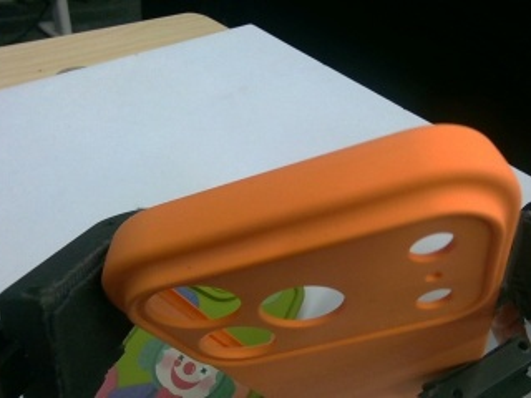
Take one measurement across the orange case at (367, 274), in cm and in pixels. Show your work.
True span ~ 7.1 cm
Edges: (160, 338), (512, 231)
Apparent span = sqrt((512 - 160)**2 + (338 - 231)**2) = 368 px
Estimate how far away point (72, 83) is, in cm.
31.3
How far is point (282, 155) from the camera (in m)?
0.33
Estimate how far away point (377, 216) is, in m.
0.06
